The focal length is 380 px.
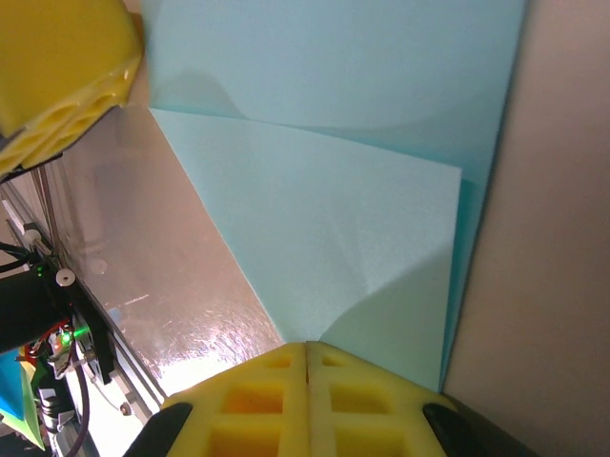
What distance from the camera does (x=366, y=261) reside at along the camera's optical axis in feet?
0.24

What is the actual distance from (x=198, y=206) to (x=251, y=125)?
0.04 metres

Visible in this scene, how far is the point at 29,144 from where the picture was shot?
104mm

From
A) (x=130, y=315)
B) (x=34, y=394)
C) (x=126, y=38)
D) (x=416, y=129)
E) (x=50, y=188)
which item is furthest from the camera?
(x=34, y=394)

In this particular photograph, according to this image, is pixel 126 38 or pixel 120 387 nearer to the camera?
pixel 126 38

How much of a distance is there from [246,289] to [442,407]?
0.06m

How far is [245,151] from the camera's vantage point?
0.294 feet

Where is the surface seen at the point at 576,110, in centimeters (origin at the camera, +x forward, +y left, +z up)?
(4.3, -3.1, 1.4)

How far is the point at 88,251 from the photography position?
0.24 metres

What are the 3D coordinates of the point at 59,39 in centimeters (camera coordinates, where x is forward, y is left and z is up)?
(8.9, 5.9, 4.6)

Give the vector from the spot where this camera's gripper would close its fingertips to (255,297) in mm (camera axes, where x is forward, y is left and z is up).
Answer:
(12, 15, 14)

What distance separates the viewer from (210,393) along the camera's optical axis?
67mm

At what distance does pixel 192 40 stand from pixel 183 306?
0.323 feet

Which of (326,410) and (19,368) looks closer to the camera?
(326,410)

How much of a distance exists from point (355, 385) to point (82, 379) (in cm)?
40.2

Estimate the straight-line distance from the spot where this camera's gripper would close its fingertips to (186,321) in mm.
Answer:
75

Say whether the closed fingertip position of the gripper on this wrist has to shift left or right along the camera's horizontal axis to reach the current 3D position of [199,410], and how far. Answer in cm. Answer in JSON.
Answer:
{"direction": "left", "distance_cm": 1.8}

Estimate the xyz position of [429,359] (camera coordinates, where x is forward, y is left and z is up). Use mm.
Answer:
(68, -23, -24)

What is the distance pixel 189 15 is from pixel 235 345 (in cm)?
9.7

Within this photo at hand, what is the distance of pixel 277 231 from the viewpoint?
0.09 meters

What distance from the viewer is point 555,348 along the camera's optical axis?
0.05 m

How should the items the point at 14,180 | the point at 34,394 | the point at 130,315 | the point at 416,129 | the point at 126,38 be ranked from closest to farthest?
the point at 416,129 → the point at 126,38 → the point at 130,315 → the point at 14,180 → the point at 34,394

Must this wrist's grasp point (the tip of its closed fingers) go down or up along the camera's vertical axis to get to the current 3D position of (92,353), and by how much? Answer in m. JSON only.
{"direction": "down", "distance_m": 0.066}

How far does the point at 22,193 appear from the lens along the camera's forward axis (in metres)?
0.39

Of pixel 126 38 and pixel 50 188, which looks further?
pixel 50 188

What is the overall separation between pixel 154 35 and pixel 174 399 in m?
0.09

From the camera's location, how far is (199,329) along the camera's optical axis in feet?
0.47
